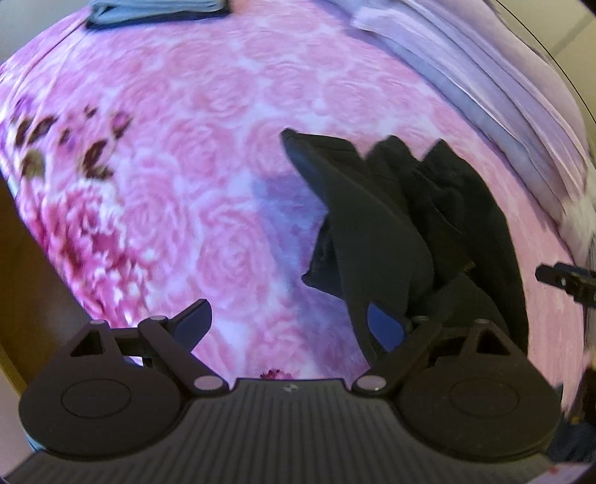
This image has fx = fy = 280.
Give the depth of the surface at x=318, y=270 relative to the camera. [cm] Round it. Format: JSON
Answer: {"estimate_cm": 30}
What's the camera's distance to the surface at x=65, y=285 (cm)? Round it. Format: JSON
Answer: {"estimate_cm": 25}
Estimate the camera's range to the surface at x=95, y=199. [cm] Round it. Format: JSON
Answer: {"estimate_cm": 29}
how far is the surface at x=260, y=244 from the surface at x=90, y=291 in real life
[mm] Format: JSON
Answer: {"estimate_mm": 218}
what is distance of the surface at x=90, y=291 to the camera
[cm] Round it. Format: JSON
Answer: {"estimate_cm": 26}
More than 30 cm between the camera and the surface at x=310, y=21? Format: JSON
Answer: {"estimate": true}
